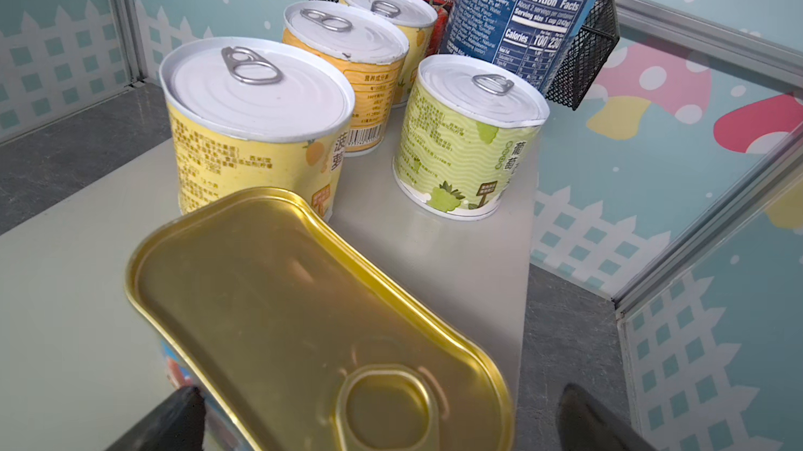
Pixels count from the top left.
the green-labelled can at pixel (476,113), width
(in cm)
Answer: 6.8
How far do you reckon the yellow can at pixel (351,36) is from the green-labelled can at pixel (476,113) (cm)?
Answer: 8.7
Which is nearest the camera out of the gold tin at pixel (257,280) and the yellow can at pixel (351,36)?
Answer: gold tin
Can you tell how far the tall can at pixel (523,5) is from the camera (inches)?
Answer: 8.1
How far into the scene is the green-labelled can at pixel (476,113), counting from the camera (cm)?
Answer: 18.1
